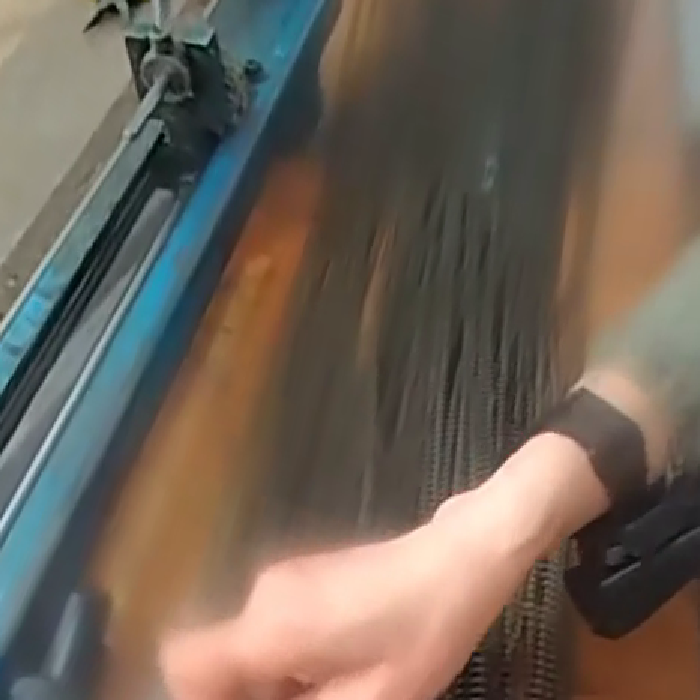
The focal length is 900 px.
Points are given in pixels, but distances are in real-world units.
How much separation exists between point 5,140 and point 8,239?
0.391 feet

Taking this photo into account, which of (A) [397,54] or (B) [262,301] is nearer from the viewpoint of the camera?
(B) [262,301]

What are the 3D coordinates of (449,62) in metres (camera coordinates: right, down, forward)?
(0.130, -0.370, 1.162)

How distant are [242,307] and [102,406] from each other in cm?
18.2

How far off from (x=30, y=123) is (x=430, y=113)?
24.58 inches

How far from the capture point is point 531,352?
0.555 metres

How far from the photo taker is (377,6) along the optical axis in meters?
1.117

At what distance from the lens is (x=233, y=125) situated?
1.904 ft

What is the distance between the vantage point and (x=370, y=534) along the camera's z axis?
1.912 ft

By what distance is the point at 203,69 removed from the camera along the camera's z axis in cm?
54.1

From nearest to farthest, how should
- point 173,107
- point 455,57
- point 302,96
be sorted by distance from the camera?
point 173,107
point 302,96
point 455,57

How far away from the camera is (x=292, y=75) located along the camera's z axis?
68.2 cm

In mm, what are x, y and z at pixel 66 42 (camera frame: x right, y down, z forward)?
(-247, -269, 826)

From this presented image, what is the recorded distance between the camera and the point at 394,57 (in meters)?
1.179

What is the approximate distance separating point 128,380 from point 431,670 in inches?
8.84

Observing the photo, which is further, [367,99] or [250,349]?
[367,99]

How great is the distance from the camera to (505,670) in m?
0.412

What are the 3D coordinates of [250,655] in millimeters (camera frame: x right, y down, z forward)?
(-33, 104, 306)

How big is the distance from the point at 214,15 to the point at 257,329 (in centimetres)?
27.4

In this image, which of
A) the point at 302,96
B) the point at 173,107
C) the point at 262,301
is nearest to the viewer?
the point at 173,107

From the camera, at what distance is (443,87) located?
120.1 centimetres

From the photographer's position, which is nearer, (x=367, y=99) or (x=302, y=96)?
(x=302, y=96)

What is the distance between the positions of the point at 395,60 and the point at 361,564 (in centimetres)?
96.9
